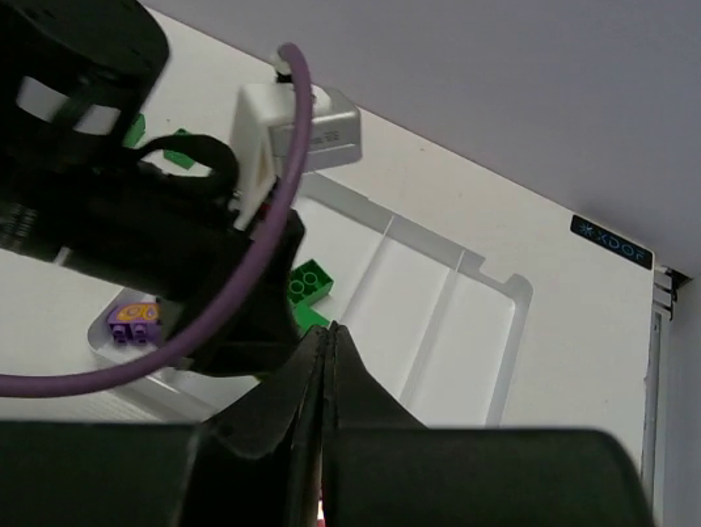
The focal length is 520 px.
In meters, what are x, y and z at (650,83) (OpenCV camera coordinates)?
(0.300, -0.180, 0.513)

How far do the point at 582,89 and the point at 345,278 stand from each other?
0.32 meters

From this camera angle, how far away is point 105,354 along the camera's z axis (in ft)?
1.34

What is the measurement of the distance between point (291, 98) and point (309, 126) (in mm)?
24

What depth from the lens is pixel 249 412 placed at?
0.275 feet

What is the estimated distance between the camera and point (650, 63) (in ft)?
1.65

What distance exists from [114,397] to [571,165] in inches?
21.40

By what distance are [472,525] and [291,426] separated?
51mm

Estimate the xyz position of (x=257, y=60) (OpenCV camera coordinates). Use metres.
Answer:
(-0.122, -0.266, 0.682)

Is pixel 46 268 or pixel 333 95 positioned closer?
pixel 333 95

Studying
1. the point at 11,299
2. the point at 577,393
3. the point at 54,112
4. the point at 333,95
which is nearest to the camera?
the point at 54,112

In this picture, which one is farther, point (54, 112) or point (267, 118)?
point (267, 118)

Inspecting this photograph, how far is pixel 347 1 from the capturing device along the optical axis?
58.3cm

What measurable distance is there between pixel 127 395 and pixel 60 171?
26.1 centimetres

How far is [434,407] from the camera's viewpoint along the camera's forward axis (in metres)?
0.45

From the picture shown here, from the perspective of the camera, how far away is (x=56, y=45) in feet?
0.51

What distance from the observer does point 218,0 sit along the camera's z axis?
0.65 m

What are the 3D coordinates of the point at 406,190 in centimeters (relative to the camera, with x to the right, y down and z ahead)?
(6.6, -8.5, 60.5)

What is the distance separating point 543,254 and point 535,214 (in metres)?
0.06

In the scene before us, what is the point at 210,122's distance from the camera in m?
0.60

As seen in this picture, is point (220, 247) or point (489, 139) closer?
point (220, 247)

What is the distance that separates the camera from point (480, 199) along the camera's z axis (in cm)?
62.5

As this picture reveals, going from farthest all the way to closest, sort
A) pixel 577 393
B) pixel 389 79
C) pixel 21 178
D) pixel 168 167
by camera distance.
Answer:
pixel 389 79 → pixel 168 167 → pixel 577 393 → pixel 21 178
